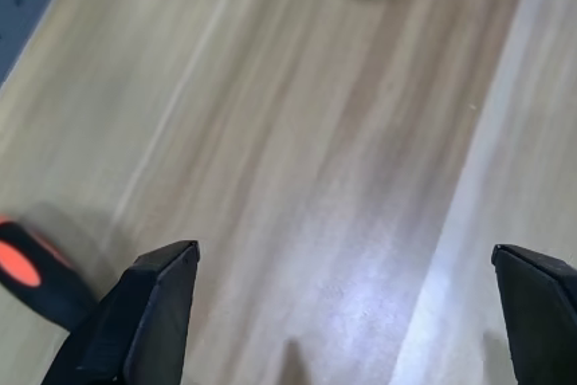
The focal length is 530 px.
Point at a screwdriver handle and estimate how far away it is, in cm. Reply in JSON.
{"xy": [20, 259], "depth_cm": 21.4}
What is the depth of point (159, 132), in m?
0.243
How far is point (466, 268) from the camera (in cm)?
19.6
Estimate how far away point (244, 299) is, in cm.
21.1
